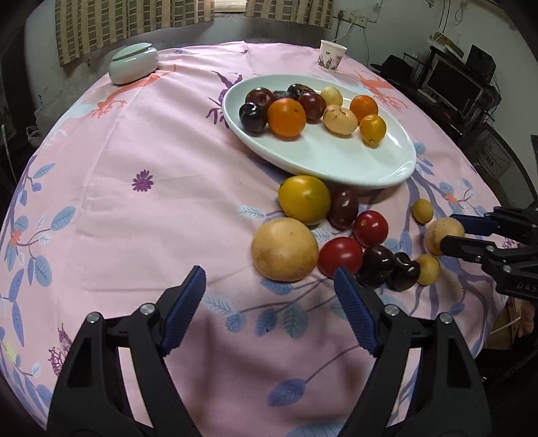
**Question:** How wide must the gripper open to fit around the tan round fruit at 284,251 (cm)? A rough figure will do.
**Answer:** Around 4 cm across.

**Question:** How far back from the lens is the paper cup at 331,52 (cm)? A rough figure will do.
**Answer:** Its depth is about 38 cm.

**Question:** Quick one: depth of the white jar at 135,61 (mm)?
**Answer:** Roughly 301 mm.

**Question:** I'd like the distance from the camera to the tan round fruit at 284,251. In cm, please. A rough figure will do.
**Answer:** Around 12 cm.

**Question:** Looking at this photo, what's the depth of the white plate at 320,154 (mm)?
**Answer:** Its depth is about 216 mm.

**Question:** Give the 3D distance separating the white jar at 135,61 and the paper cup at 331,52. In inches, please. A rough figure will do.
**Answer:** About 19 in.

